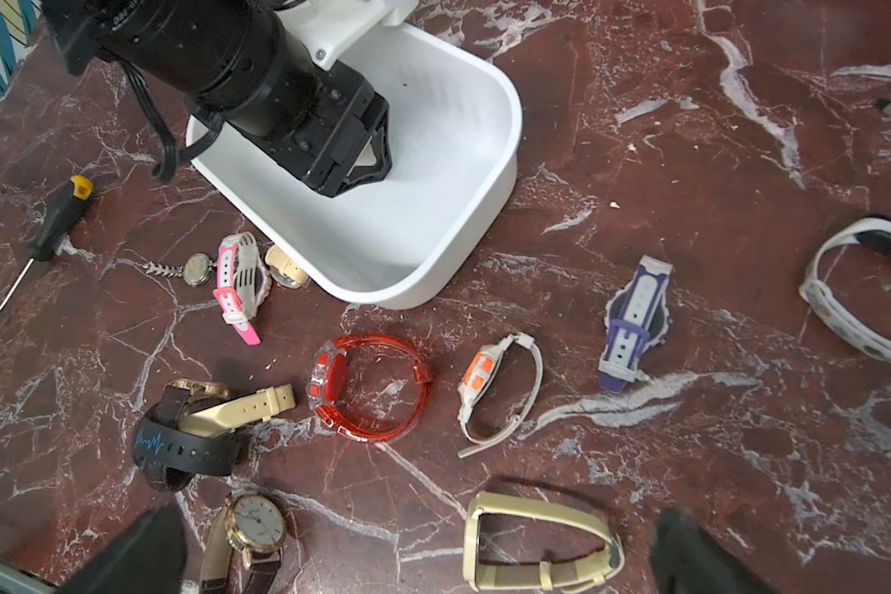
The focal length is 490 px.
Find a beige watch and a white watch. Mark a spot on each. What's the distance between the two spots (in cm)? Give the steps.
Beige watch: pixel (571, 576), depth ≈ 24.8 cm
White watch: pixel (876, 232), depth ≈ 24.7 cm
Difference in the image plane ≈ 22.7 cm
Depth difference = 24.8 - 24.7 = 0.1 cm
Straight-line distance = √(difference in the image plane² + depth difference²) = √(22.7² + 0.1²) = 22.7 cm
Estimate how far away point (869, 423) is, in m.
0.236
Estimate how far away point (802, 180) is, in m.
0.280
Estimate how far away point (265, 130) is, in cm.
27.0
